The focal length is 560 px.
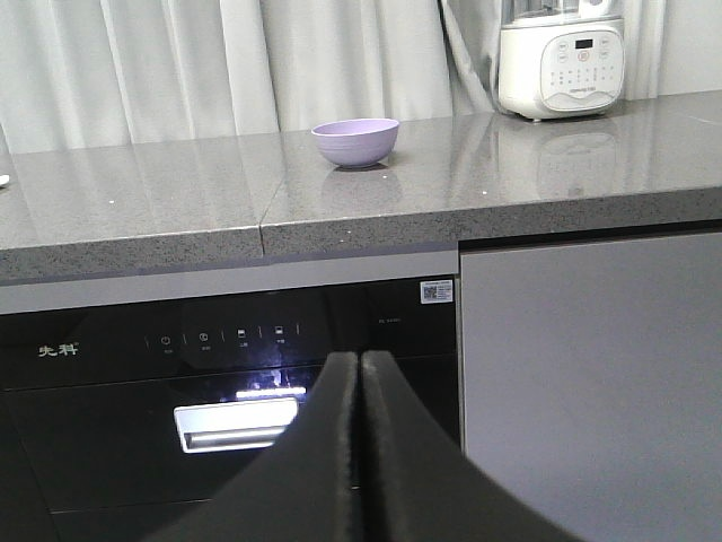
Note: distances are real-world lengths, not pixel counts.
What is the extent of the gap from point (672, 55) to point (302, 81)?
2.528 ft

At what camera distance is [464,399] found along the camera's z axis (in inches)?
29.25

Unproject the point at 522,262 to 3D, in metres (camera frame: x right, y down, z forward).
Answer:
(0.190, 0.011, 0.666)

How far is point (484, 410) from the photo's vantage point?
0.749 m

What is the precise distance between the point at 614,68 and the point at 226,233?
29.59 inches

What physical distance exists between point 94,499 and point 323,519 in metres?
0.890

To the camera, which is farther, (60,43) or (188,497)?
(60,43)

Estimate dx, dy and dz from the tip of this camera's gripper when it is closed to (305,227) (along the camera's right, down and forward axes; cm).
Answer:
(-6.4, -5.9, 51.4)

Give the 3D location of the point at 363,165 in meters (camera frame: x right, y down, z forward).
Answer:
(0.004, -0.131, 0.834)

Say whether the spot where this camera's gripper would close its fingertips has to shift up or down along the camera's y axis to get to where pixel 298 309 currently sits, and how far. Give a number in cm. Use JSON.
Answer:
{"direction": "down", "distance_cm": 4.0}

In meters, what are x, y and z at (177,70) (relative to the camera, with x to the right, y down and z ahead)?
(-0.389, -0.388, 1.201)

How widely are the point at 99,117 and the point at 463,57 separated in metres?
0.788

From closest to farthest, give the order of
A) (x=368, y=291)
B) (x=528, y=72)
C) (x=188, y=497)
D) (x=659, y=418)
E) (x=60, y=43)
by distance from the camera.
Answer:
(x=368, y=291) < (x=659, y=418) < (x=188, y=497) < (x=528, y=72) < (x=60, y=43)

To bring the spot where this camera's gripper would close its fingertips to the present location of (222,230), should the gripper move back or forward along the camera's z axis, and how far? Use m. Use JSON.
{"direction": "forward", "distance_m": 0.514}

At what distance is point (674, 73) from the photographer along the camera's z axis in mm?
1188

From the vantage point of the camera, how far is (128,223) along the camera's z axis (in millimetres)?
688

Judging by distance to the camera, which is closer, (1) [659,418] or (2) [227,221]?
(2) [227,221]

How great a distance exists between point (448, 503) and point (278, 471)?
0.022 metres

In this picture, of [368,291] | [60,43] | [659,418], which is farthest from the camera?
[60,43]

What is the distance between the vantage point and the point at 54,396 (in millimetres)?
736

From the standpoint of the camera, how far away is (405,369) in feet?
2.390

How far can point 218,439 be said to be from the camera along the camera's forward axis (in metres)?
0.767

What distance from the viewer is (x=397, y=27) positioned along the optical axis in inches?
46.20

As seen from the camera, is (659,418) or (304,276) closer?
(304,276)

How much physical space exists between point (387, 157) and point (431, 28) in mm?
416

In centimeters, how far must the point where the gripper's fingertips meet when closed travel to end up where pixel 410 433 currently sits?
3.6

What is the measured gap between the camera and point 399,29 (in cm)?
117.3
